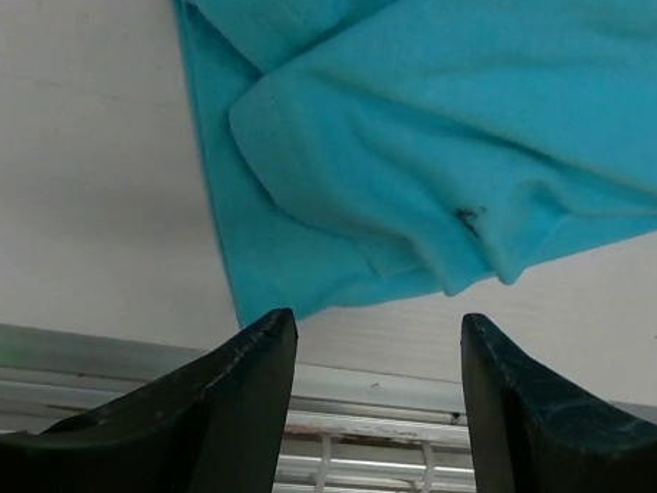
If you want to line up with the cloth located at x=443, y=99, is it a left or a right move? -> right
Tool tip moves 4.3 centimeters along its heading. Still short of the cloth located at x=443, y=99 afterwards? Write 1 for yes and 0 for no. -> 1
